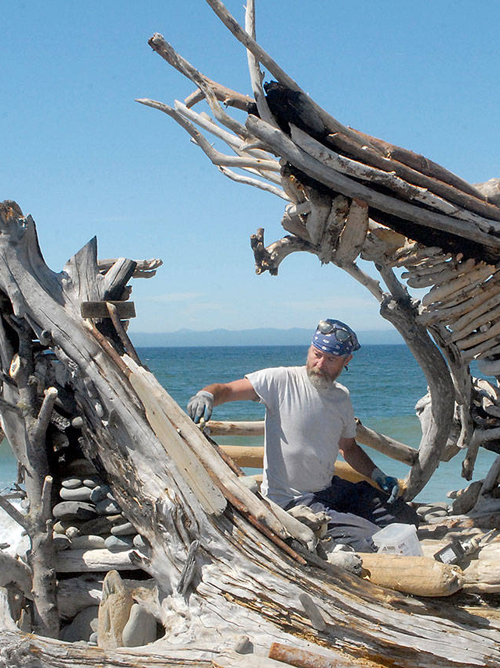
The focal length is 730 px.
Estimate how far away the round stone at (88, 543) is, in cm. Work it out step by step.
Opposite edges: (70, 542), (104, 542)
Real size ≈ 19.4 cm
Size in the image = 104 - 70 = 34 px
Distance = focal length · real size / size in the image = 730 · 19.4 / 34 = 416.5 cm
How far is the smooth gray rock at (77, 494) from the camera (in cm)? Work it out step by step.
Opposite edges: (59, 492), (91, 493)
Real size ≈ 18.5 cm
Size in the image = √((91 - 59)² + (493 - 492)²) = 32 px
Distance = focal length · real size / size in the image = 730 · 18.5 / 32 = 422.0 cm
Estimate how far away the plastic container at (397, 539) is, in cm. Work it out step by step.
Opposite edges: (371, 538), (420, 541)
Real size ≈ 26.7 cm
Size in the image = √((420 - 371)² + (541 - 538)²) = 49 px
Distance = focal length · real size / size in the image = 730 · 26.7 / 49 = 397.8 cm
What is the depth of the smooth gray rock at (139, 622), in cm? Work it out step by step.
Opposite edges: (138, 603), (138, 646)
Real size ≈ 22.4 cm
Size in the image = 646 - 603 = 43 px
Distance = focal length · real size / size in the image = 730 · 22.4 / 43 = 380.3 cm
